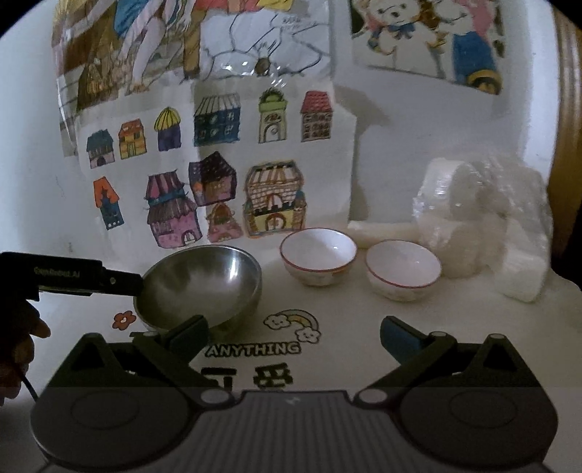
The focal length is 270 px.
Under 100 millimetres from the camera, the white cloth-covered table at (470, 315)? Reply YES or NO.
NO
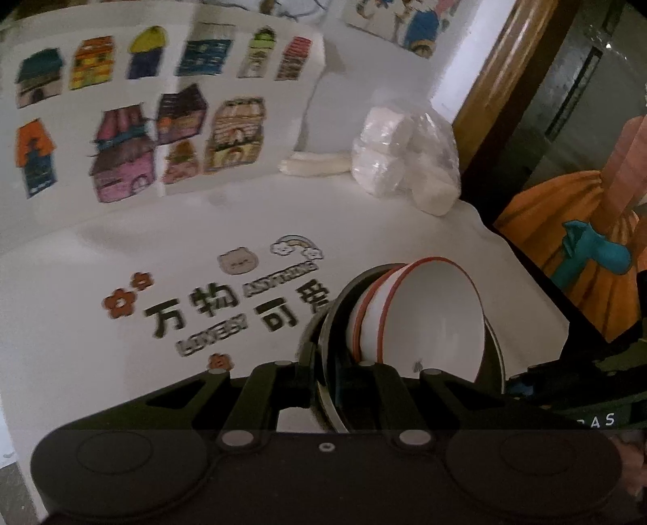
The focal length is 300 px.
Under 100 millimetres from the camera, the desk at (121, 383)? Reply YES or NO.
NO
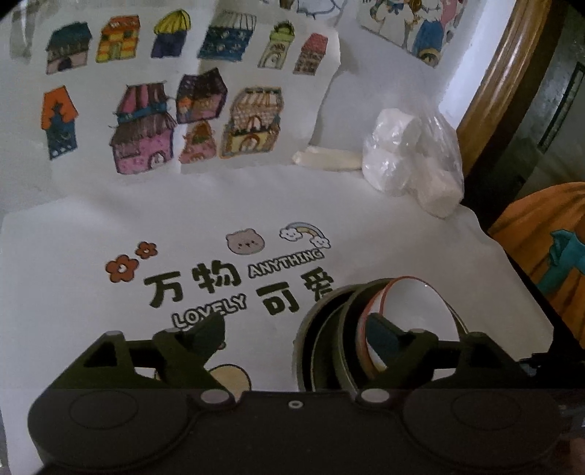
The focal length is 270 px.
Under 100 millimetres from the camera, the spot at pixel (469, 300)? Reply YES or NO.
NO
